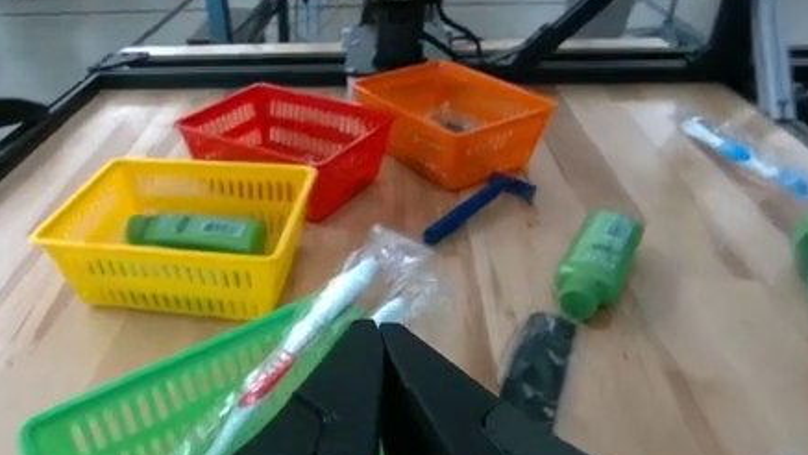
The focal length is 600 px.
**Question:** Would lifting the green bottle near <599, 259> straight up in the picture leave it on the right side of the image?
**Answer:** yes

**Question:** If the green basket near <113, 430> were dragged vertically to the bottom of the photo, would the bottom-right quarter contain it?
**Answer:** no

